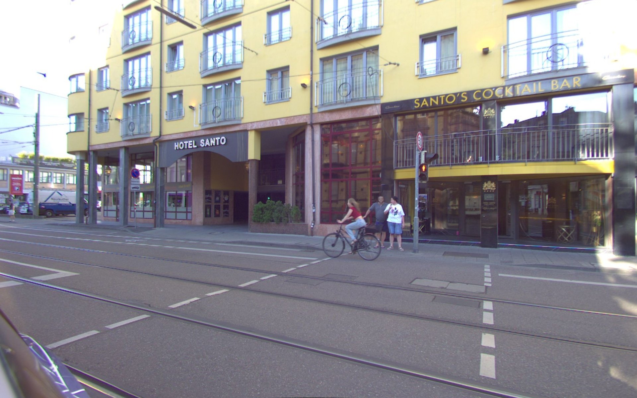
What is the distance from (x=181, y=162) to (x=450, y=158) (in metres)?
17.6

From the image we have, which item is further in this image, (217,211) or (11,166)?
(11,166)

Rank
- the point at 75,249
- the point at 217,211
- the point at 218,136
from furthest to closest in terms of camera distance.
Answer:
the point at 217,211, the point at 218,136, the point at 75,249

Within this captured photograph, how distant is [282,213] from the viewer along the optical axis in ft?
50.7

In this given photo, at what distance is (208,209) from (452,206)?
18261mm

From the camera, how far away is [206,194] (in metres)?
21.8

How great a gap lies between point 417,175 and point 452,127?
7.21ft

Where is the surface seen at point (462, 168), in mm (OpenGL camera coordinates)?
(5026, 951, -11144)

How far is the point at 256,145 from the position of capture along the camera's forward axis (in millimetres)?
16261

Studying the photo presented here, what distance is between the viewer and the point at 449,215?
21.1m

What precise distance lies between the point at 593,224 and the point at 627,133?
4.45m

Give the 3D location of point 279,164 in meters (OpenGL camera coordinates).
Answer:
(-2.98, 2.82, -28.69)

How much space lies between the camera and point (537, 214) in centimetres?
1738

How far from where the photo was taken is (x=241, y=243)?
13078 millimetres

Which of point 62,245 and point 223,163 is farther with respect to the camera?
point 223,163

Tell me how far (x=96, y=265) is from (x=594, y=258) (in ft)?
42.6

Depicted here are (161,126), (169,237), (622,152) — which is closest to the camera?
(622,152)

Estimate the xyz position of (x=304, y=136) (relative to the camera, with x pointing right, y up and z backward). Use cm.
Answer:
(-44, 288, -1583)

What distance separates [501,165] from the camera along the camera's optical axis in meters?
10.6

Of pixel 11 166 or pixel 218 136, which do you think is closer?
pixel 218 136

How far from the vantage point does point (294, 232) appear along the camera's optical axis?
1495 centimetres

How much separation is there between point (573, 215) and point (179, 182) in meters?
22.5

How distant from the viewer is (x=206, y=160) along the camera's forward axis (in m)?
21.8
